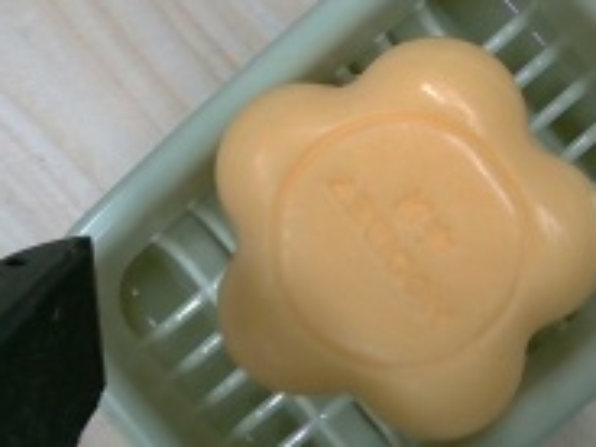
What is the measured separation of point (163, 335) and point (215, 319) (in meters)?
0.01

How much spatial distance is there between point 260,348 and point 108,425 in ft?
0.23

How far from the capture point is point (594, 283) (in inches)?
4.34

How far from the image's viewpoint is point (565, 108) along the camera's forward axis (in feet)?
0.45

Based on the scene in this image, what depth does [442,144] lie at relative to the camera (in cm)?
10.7

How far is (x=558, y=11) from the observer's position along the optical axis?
0.427ft

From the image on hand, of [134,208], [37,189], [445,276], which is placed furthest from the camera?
[37,189]

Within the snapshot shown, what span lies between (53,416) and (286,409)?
71 millimetres

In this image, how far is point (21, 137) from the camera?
6.67 inches

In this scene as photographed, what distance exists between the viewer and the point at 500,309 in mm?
106

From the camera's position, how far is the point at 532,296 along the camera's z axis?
4.19 inches

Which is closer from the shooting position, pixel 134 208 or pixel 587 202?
pixel 587 202

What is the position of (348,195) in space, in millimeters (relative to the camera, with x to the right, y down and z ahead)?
(8, -4, 108)

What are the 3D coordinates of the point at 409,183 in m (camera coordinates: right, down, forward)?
(0.017, -0.006, 0.107)

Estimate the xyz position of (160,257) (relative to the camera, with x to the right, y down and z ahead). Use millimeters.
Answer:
(-28, 7, 146)

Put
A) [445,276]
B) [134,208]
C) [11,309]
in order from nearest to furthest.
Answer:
[11,309] → [445,276] → [134,208]

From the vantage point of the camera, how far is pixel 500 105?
0.11 m

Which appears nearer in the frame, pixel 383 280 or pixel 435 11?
pixel 383 280

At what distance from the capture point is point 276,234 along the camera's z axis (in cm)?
11.0

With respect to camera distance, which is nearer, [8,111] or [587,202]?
[587,202]

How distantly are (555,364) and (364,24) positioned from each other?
0.233ft

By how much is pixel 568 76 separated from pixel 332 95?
0.05 meters
